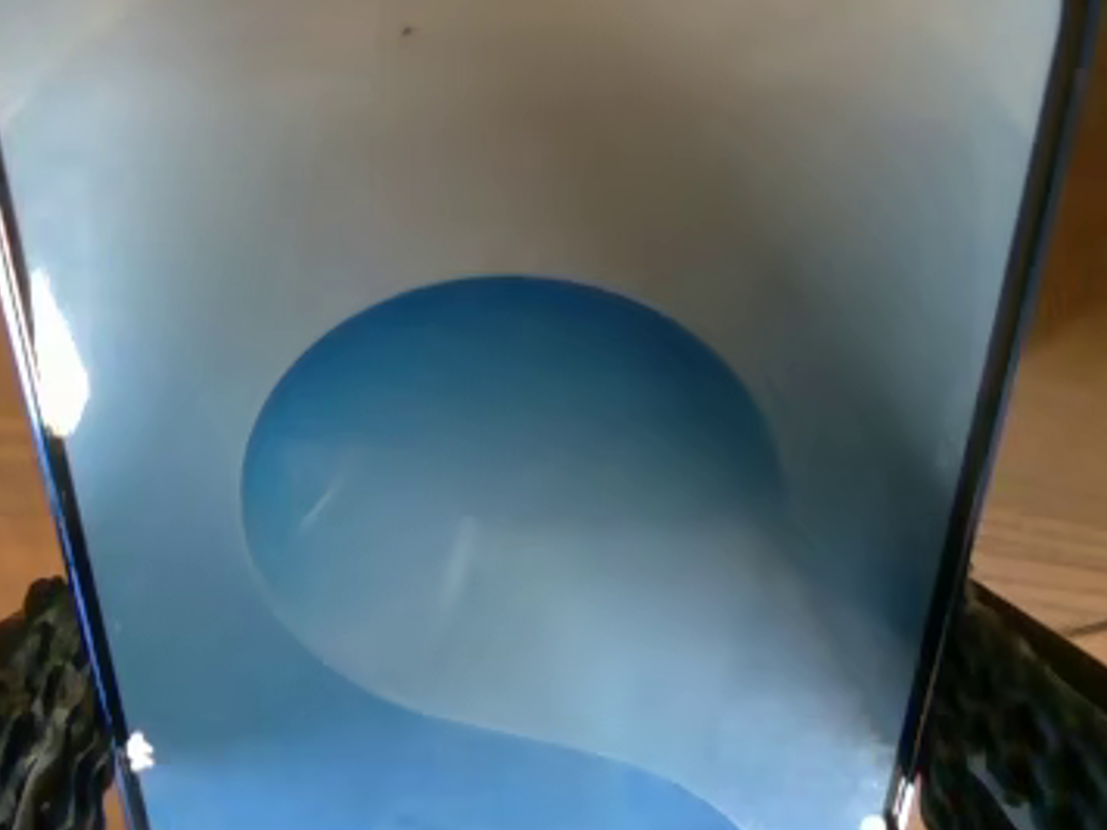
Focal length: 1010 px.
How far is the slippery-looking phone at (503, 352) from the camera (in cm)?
7.5
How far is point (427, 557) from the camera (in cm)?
8.3
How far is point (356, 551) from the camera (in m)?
0.082
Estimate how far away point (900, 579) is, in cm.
8.4
